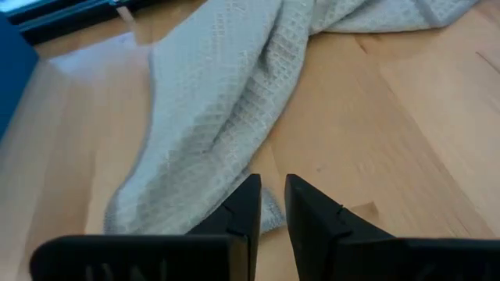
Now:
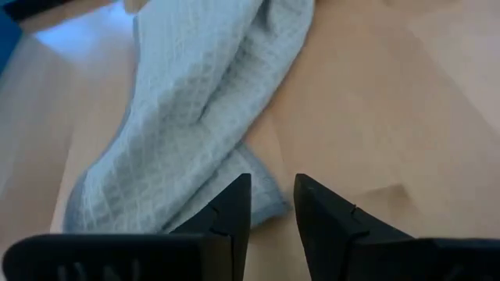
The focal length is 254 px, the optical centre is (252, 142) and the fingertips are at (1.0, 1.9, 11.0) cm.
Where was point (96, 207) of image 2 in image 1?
[129, 222]
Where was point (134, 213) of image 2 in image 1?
[162, 227]
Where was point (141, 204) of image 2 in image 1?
[167, 219]
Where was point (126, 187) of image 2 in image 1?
[154, 205]
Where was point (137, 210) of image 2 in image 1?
[164, 224]
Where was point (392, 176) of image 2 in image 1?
[365, 196]
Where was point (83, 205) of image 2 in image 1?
[117, 221]
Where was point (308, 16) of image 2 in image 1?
[300, 61]
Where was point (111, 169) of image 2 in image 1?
[142, 191]
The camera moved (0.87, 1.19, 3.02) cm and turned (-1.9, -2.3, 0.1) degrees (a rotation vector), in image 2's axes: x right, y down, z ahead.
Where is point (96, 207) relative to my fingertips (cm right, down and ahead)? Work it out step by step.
Same point in image 1: (129, 222)
Lens distortion: small
With the camera's turn undone = (129, 222) rotated by (1.9, 2.3, -0.1) degrees = (143, 212)
Disparity in x = 143 - 96 = 47 px
Pixels from centre = 143 - 252 = -109 px
Depth = (focal length * move right - pixels from centre * move ahead) / disparity = (254 * 0.87 - (-109) * 3.02) / 47 = (220.98 - (-329.18)) / 47 = 550.16 / 47 = 11.7 cm
Right of the camera = (x - centre x) * depth / focal length = (96 - 252) * 11.7 / 254 = -7.2 cm
Down from the camera = (y - centre y) * depth / focal length = (207 - 142) * 11.7 / 254 = 3.0 cm
Offset = (right, down, depth) - fingertips = (-7.2, 3.0, 11.7) - (1.0, 1.9, 11.0) = (-8.2, 1.1, 0.7) cm
Between the fingers? no
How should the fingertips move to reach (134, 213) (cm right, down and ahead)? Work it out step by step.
Same point in image 1: (162, 227)
Lens distortion: small
With the camera's turn undone = (162, 227) rotated by (1.9, 2.3, -0.1) degrees = (174, 217)
Disparity in x = 174 - 134 = 40 px
Pixels from centre = 174 - 252 = -78 px
Depth = (focal length * move right - pixels from centre * move ahead) / disparity = (254 * 0.87 - (-78) * 3.02) / 40 = (220.98 - (-235.56)) / 40 = 456.54 / 40 = 11.4 cm
Right of the camera = (x - centre x) * depth / focal length = (134 - 252) * 11.4 / 254 = -5.3 cm
Down from the camera = (y - centre y) * depth / focal length = (213 - 142) * 11.4 / 254 = 3.2 cm
Offset = (right, down, depth) - fingertips = (-5.3, 3.2, 11.4) - (1.0, 1.9, 11.0) = (-6.3, 1.3, 0.4) cm
Between the fingers? no
